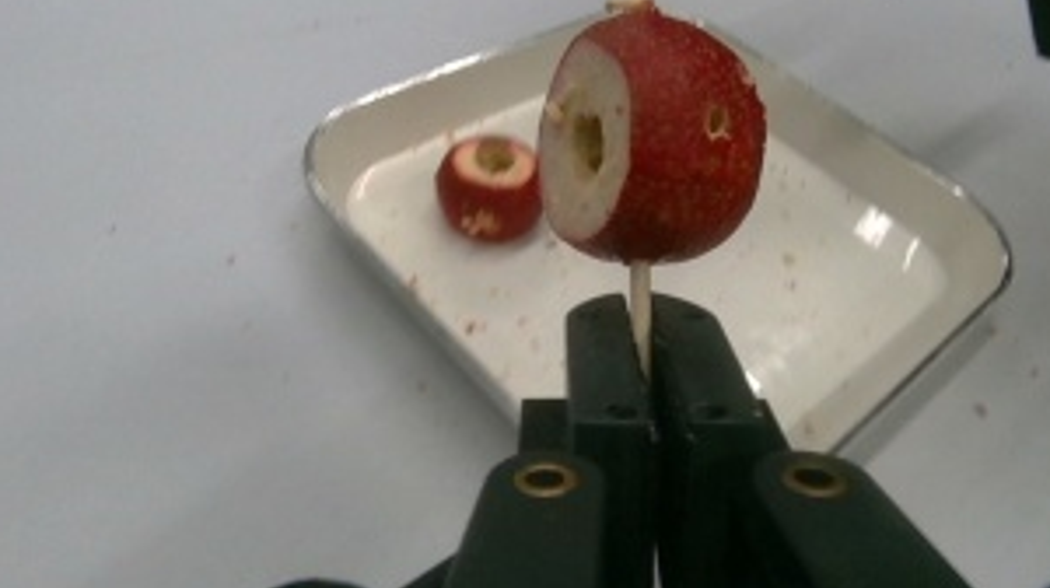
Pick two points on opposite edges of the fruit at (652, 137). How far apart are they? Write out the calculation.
Real span ≈ 2.7 cm
Endpoints: (652, 8), (652, 260)
Span in pixels = 260 - 8 = 252 px
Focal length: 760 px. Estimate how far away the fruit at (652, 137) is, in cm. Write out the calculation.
Depth = focal length · real span / span in pixels = 760 · 2.7 / 252 = 8.1 cm
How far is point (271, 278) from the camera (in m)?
0.190
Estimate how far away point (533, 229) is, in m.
0.208
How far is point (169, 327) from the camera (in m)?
0.177
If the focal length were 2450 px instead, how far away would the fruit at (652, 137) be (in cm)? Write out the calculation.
Depth = focal length · real span / span in pixels = 2450 · 2.7 / 252 = 26.2 cm
